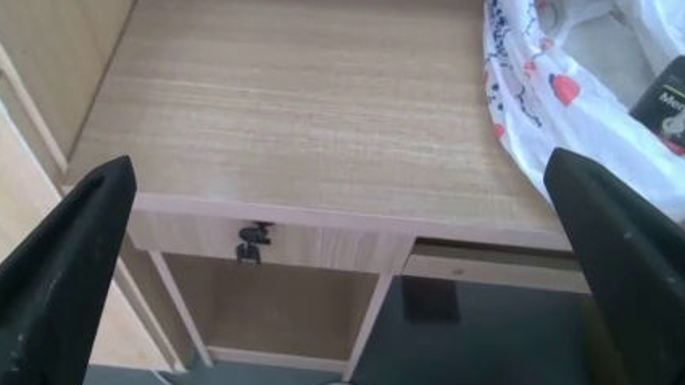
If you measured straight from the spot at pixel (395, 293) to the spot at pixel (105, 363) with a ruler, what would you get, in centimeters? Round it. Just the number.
61

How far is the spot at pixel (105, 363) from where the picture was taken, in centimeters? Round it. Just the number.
96

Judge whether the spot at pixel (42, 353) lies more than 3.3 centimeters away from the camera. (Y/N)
Y.

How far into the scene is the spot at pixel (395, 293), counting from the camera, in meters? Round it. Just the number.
1.18

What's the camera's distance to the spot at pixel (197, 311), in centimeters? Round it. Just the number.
83

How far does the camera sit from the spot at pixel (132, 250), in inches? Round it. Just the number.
24

